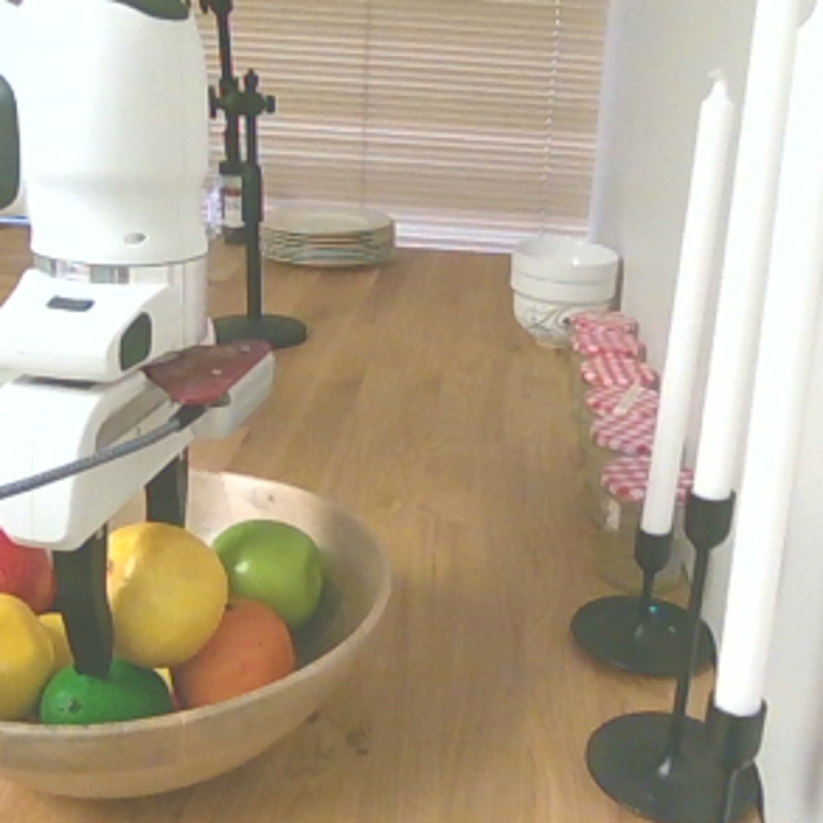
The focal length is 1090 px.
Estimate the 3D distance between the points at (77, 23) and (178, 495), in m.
0.276
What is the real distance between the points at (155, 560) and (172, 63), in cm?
29.8
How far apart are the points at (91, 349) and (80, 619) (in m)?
0.161
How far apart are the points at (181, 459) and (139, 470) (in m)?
0.075
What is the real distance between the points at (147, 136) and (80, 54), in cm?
4.5
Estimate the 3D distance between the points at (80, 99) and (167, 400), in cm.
17.0
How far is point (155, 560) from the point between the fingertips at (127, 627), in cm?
4.6
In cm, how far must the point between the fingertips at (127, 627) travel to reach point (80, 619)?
6.3
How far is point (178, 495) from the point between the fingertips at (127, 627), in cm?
8.0
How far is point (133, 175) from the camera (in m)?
0.507
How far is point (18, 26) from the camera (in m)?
0.514
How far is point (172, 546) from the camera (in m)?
0.648
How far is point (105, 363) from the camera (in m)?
0.486
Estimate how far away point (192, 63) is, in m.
0.515
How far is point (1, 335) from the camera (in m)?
0.489
